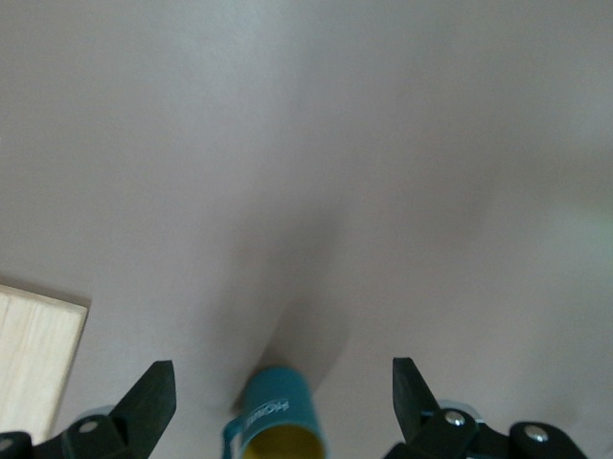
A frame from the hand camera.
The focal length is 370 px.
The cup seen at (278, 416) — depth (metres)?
0.320 metres or so.
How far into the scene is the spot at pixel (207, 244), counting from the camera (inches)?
About 14.6 inches from the camera.
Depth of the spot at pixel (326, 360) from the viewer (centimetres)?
Roughly 41.6 centimetres.
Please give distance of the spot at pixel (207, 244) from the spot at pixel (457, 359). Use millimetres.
About 324 millimetres, straight-line.
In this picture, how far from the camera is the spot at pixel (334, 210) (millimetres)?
Estimated at 387 millimetres.
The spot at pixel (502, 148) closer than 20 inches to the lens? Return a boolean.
true
